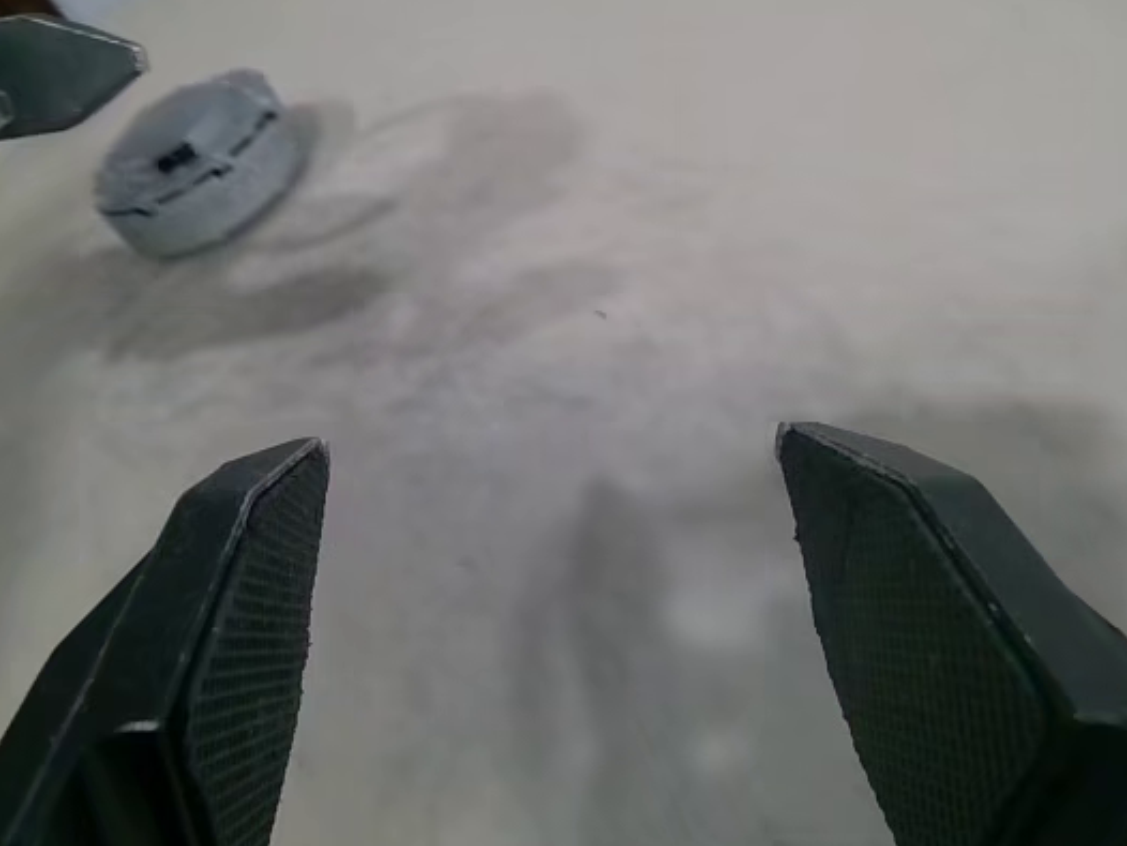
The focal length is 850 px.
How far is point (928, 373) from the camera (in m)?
0.16
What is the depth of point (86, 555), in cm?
22.3
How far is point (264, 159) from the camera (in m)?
0.29
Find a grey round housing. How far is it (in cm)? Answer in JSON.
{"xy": [213, 153], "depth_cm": 27.9}
